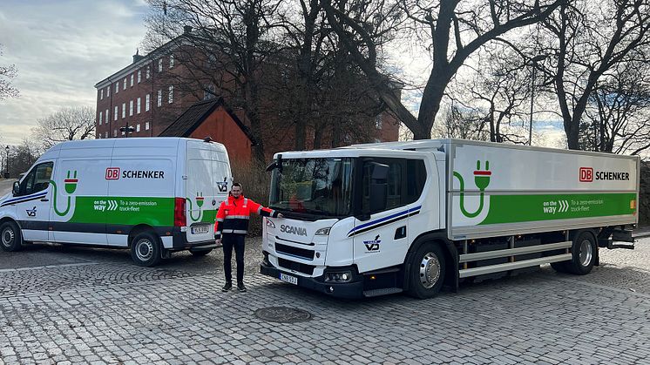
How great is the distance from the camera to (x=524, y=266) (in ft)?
31.2

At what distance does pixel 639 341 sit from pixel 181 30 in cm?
2562

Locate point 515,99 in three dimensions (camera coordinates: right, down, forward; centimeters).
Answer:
(1023, -445, 2689)

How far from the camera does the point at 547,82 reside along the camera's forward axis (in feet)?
77.2

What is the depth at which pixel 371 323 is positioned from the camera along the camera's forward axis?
6668 millimetres

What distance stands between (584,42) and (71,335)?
22593 mm

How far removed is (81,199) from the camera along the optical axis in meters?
11.1

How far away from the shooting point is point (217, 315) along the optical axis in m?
6.76

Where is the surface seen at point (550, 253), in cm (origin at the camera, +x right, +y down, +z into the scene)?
(457, 145, 1016)

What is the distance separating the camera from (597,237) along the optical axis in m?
11.4

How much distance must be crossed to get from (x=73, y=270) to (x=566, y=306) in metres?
8.95

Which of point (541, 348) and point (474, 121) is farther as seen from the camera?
point (474, 121)

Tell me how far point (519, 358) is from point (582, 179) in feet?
21.7

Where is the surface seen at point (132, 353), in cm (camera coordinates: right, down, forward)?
(-203, 180, 527)

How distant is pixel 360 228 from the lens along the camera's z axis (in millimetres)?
7176

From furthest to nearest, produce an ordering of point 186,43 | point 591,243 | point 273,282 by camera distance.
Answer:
point 186,43, point 591,243, point 273,282

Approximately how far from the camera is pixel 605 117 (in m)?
35.6

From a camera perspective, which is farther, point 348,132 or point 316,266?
point 348,132

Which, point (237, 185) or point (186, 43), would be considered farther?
point (186, 43)

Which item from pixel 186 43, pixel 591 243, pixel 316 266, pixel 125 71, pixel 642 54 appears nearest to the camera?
pixel 316 266

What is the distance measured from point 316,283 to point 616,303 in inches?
202

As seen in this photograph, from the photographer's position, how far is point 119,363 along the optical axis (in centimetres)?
497

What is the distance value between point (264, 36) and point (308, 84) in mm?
4166
